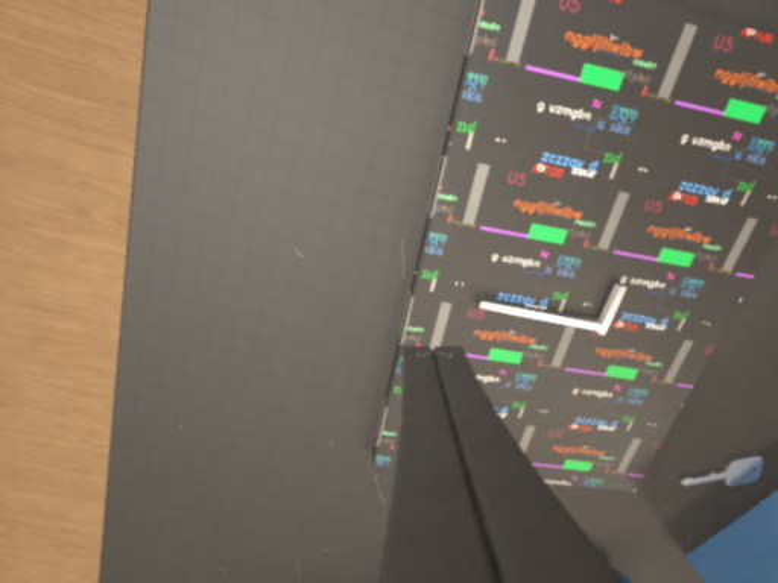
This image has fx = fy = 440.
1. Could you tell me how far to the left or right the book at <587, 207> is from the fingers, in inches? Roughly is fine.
Right: 3 in.
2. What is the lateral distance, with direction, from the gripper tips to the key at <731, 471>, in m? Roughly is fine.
Right: 0.21 m.
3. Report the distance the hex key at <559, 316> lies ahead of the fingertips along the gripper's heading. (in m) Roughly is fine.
0.10 m.
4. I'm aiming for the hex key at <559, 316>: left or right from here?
Right.
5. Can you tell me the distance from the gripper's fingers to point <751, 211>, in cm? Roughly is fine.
19 cm.
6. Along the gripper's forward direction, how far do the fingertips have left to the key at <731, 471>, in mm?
115 mm.
